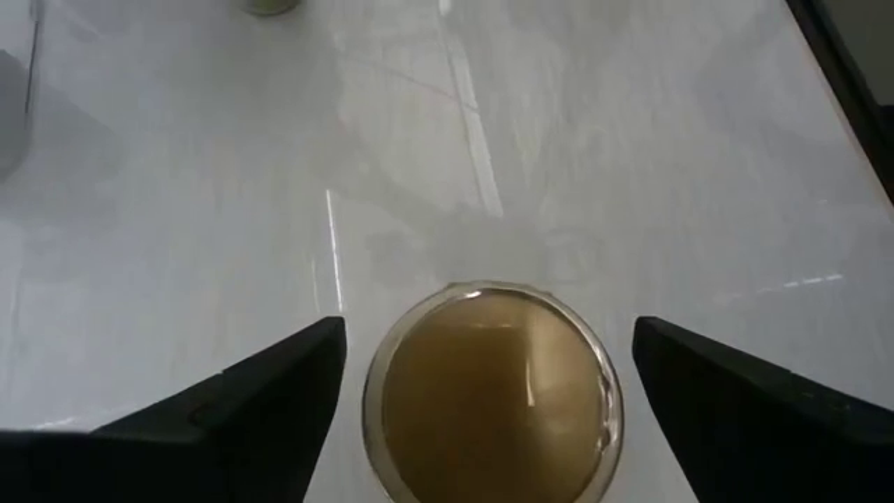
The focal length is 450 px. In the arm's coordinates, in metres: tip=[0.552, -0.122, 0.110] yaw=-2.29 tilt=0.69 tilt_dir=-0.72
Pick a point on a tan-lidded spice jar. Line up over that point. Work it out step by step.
Tan-lidded spice jar: at (489, 407)
Going straight down, the gripper lands at: (492, 334)
Offset right in the picture ≈ -0.002 m
Offset up in the picture ≈ -0.016 m
Picture right, in the arm's axes = (cos(yaw), sin(yaw)) = (cos(-2.29), sin(-2.29)) = (-0.659, -0.752)
Picture up, in the arm's axes = (-sin(yaw), cos(yaw)) = (0.752, -0.659)
Move = offset right × picture right + offset up × picture up = -0.002 × (-0.659, -0.752) + (-0.016) × (0.752, -0.659) = (-0.011, 0.012) m
Goal = tip + move = (0.552, -0.122) + (-0.011, 0.012) = (0.541, -0.110) m
Length of the move = √((-0.011)² + 0.012²) = 0.016 m
Already lined up (within 0.02 m)? 0.016 < 0.02, so yes
